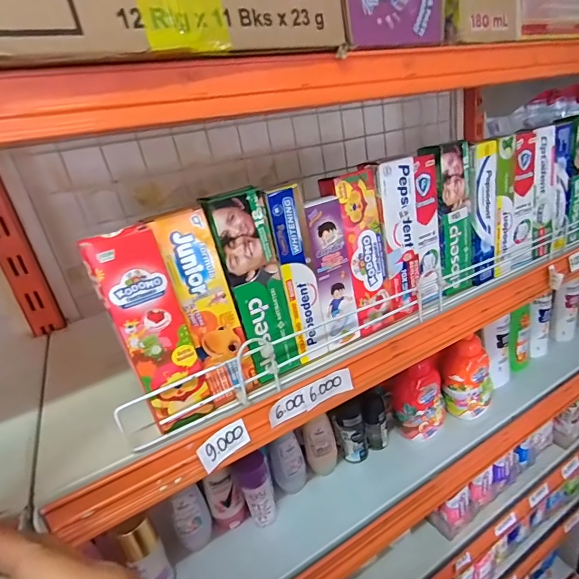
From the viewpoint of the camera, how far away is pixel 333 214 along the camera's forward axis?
354 millimetres

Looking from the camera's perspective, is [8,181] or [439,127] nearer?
[8,181]

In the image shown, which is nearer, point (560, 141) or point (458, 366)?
point (560, 141)

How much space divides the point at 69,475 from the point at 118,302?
146 millimetres

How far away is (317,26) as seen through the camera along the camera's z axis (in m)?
0.26

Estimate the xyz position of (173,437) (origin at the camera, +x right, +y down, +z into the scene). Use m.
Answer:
(-0.091, 0.117, 0.318)

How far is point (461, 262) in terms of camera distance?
1.476 feet

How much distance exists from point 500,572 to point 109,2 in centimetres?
104.2

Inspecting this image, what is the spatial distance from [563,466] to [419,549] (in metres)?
0.35

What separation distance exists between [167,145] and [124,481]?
18.63 inches

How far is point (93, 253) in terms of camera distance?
0.869 ft

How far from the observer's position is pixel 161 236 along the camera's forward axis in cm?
29.5

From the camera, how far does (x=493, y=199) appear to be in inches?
17.13

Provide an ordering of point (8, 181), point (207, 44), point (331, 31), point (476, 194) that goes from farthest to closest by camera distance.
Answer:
point (8, 181), point (476, 194), point (331, 31), point (207, 44)

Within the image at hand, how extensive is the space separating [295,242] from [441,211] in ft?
0.61

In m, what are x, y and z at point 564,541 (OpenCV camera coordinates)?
(0.756, 0.690, 1.007)

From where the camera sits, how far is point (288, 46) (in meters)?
0.26

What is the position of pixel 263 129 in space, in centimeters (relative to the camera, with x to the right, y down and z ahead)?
(-4.1, -26.6, 66.3)

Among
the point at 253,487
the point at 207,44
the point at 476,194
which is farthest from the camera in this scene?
the point at 253,487

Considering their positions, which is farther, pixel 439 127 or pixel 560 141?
pixel 439 127

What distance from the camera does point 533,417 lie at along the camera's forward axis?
610mm

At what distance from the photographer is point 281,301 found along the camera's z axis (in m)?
0.35

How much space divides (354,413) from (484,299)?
9.30 inches
